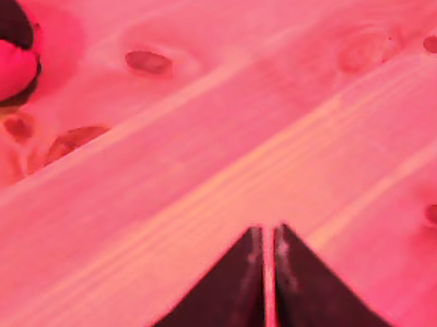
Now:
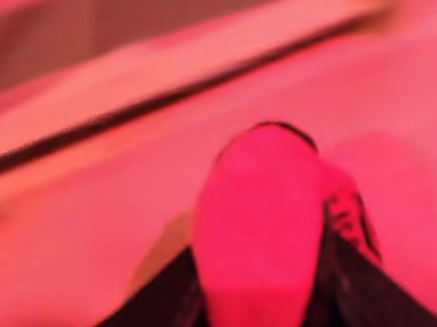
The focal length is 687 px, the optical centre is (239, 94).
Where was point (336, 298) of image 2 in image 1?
on the gripper
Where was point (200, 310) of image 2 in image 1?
on the gripper
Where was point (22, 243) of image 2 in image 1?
out of view
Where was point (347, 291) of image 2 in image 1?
on the gripper
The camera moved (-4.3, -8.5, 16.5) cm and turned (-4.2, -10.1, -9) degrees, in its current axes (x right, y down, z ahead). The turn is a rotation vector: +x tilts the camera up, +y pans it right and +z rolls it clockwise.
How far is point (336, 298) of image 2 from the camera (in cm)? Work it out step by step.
Match in image 1: it moves with the camera, so can't triangulate
Depth by eye ≈ 10.1 cm
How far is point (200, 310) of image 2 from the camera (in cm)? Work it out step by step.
Match in image 1: it moves with the camera, so can't triangulate
Depth by eye ≈ 9.8 cm
